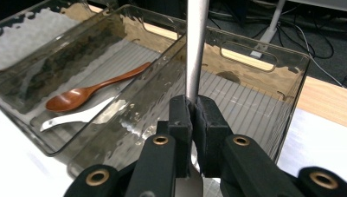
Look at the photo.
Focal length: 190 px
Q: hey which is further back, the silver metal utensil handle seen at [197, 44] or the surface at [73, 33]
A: the surface at [73, 33]
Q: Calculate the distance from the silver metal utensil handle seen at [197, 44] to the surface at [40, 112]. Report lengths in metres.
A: 0.323 metres
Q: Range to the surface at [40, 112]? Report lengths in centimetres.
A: 30.5 centimetres
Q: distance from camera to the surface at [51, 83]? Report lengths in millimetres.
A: 314 millimetres
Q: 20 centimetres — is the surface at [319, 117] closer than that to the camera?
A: no
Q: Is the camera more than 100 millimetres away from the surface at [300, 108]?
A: yes
